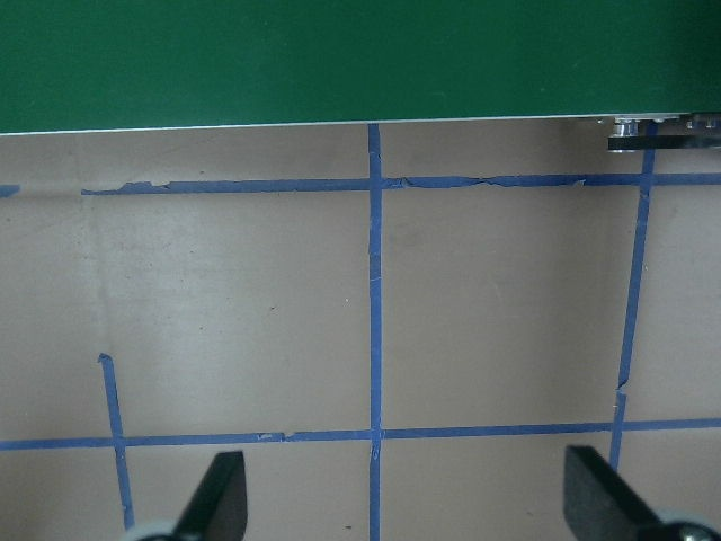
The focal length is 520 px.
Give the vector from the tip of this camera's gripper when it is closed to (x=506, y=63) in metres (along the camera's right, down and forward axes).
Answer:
(0.085, -0.201, 0.200)

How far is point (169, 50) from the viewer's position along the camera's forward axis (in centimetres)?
35.1

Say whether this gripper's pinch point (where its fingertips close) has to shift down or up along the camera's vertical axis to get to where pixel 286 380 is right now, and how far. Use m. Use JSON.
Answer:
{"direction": "down", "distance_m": 0.045}

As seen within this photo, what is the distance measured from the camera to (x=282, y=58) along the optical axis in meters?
0.35

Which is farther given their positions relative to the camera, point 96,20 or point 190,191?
point 190,191

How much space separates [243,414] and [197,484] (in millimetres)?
90

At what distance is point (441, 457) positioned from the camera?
20.05 inches

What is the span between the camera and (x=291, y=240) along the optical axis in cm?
45.5

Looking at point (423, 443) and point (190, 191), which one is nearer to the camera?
point (190, 191)

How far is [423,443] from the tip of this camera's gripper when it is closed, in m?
0.36

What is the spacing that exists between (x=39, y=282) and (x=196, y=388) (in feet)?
0.54

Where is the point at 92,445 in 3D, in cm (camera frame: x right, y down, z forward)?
(-26.2, 17.1, 49.5)

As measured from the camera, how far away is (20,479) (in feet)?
1.65

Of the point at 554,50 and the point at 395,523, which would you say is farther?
the point at 395,523

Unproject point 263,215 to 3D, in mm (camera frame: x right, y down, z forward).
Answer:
(-90, -44, 449)

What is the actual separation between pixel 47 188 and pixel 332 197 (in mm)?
240

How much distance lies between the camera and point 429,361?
485 mm

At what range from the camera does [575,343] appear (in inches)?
19.11

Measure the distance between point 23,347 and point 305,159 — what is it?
12.17 inches

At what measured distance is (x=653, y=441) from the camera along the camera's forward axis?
1.681 feet

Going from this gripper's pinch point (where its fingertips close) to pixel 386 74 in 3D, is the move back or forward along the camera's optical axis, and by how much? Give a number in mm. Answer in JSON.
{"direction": "forward", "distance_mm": 198}

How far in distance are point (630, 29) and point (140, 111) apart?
1.126 ft

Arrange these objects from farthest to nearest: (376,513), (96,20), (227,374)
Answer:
1. (376,513)
2. (227,374)
3. (96,20)

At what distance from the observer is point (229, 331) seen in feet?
1.55

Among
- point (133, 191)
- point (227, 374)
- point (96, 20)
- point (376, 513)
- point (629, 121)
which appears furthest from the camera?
point (376, 513)

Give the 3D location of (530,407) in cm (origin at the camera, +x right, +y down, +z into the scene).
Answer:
(15.6, 13.5, 49.9)

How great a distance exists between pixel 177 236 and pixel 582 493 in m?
0.40
